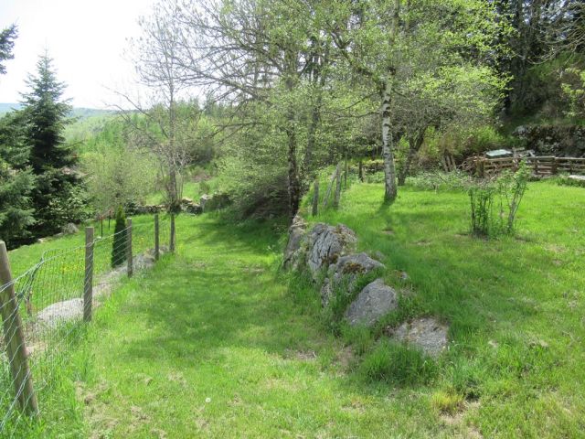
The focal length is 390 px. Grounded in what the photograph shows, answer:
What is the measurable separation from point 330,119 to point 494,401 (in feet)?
44.3

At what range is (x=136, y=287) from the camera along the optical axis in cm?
927

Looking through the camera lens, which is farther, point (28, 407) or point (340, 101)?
point (340, 101)

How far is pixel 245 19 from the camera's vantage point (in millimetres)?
14672

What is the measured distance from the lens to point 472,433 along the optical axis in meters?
3.60

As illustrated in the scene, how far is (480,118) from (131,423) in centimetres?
2052

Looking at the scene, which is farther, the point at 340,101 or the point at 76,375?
the point at 340,101

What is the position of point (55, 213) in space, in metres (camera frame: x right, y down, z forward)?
(-17.25, -0.43, 28.42)

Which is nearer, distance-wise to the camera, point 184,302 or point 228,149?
point 184,302

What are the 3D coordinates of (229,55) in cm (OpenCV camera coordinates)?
(-242, -635, 1512)

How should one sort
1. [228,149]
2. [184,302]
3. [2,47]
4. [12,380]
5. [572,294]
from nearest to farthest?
[12,380] → [572,294] → [184,302] → [2,47] → [228,149]

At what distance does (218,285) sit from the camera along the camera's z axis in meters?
10.6

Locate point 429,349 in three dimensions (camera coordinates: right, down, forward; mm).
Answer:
(1723, 1642, 4926)

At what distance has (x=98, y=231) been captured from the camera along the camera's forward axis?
3136 cm

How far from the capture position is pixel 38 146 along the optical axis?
28578mm

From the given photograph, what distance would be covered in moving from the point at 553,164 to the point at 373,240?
15.1 metres

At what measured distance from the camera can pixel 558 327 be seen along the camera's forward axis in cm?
486

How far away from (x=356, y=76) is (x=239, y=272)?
318 inches

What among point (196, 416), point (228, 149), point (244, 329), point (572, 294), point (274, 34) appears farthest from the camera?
point (228, 149)

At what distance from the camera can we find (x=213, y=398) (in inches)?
174

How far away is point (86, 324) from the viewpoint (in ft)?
20.4

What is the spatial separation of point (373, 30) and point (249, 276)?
8.04 m

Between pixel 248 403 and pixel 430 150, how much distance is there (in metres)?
22.2
